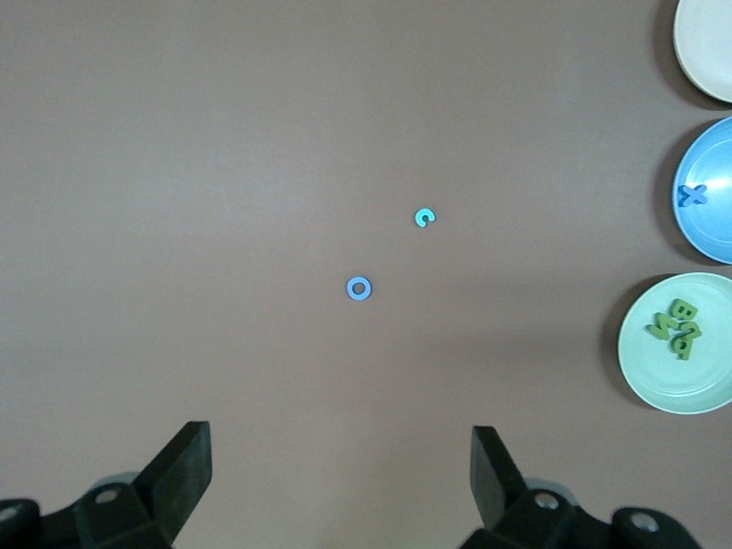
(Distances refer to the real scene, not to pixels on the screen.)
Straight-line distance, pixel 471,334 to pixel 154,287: 45.6cm.
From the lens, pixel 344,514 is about 66.3cm away.
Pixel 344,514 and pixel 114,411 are 37.6cm apart.
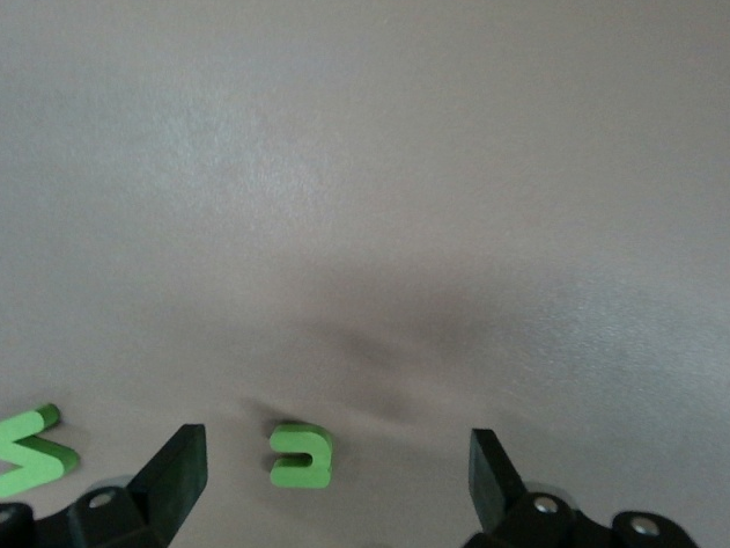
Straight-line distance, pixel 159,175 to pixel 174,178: 0.6cm.
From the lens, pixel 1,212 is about 17.9cm away.
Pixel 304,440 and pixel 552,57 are 17.7cm apart.
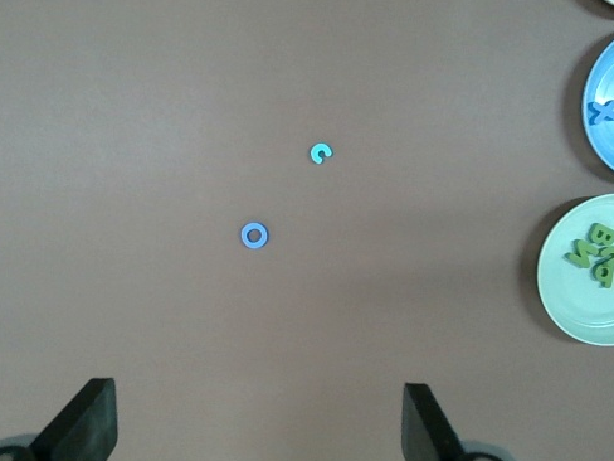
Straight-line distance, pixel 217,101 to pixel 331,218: 20.5cm.
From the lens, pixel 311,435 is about 66.1cm away.
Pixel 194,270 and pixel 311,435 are 27.3cm apart.
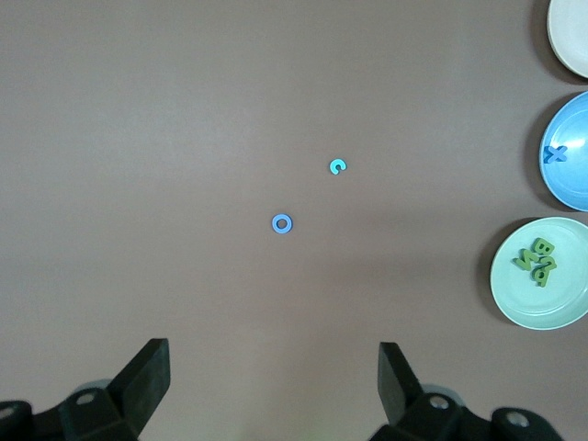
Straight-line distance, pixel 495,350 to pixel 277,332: 39.9cm.
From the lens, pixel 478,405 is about 66.0cm away.
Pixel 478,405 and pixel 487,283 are 23.7cm apart.
